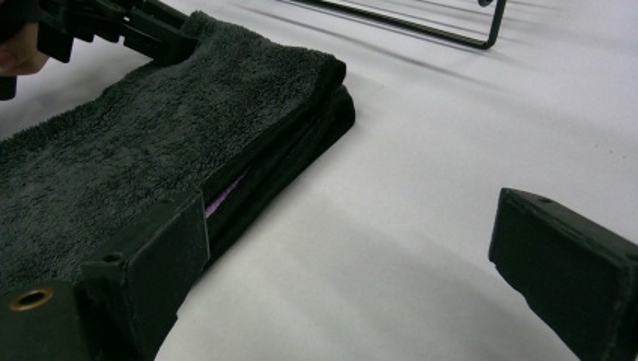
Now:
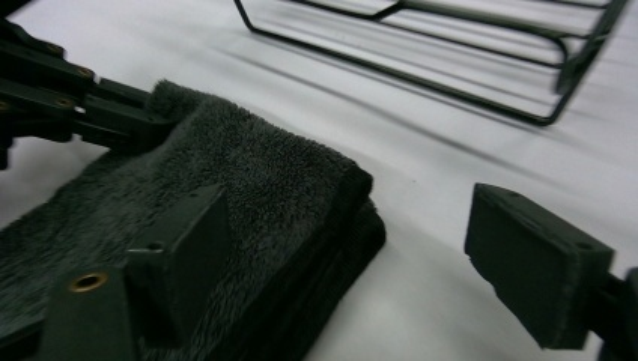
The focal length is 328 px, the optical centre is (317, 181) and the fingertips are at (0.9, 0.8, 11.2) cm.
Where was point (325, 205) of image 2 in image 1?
[310, 88]
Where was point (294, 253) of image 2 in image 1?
[283, 117]
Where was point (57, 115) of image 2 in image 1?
[109, 14]
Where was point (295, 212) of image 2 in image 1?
[288, 93]
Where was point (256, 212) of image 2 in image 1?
[258, 92]
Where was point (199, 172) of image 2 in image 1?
[217, 71]
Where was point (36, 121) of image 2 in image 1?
[95, 16]
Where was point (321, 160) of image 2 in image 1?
[309, 56]
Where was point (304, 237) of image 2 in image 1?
[292, 108]
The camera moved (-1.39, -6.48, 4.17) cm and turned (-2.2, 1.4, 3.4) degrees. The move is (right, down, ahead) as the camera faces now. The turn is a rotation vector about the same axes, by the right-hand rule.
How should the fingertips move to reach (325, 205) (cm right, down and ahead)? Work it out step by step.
Same point in image 1: (310, 88)
Lens distortion: small
Without the rotation = (310, 88) rotated by (2.2, -1.4, -3.4) degrees = (296, 75)
Disparity in y = 75 − 205 = -130 px
Pixels from centre = 75 − 181 = -106 px
Depth = (focal length × move down − pixels from centre × move ahead) ÷ disparity = (328 × (-6.48) − (-106) × 4.17) ÷ (-130) = (-2125.44 − (-442.02)) ÷ (-130) = -1683.42 ÷ (-130) = 12.9 cm
Right of the camera = (x − centre x) × depth ÷ focal length = (325 − 317) × 12.9 ÷ 328 = 0.3 cm
Down from the camera = (y − centre y) × depth ÷ focal length = (205 − 181) × 12.9 ÷ 328 = 0.9 cm
Offset = (right, down, depth) − fingertips = (0.3, 0.9, 12.9) − (0.9, 0.8, 11.2) = (-0.6, 0.1, 1.7) cm
Is that point where the fingertips would close? no
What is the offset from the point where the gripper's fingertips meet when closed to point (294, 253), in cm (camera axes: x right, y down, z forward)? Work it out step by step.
Same point in image 1: (283, 117)
Lens distortion: small
Without the rotation = (283, 117) rotated by (2.2, -1.4, -3.4) degrees = (270, 106)
Disparity in y = 106 − 253 = -147 px
Pixels from centre = 106 − 181 = -75 px
Depth = (focal length × move down − pixels from centre × move ahead) ÷ disparity = (328 × (-6.48) − (-75) × 4.17) ÷ (-147) = (-2125.44 − (-312.75)) ÷ (-147) = -1812.69 ÷ (-147) = 12.3 cm
Right of the camera = (x − centre x) × depth ÷ focal length = (294 − 317) × 12.3 ÷ 328 = -0.9 cm
Down from the camera = (y − centre y) × depth ÷ focal length = (253 − 181) × 12.3 ÷ 328 = 2.7 cm
Offset = (right, down, depth) − fingertips = (-0.9, 2.7, 12.3) − (0.9, 0.8, 11.2) = (-1.8, 1.9, 1.1) cm
Is that point where the fingertips would close? no
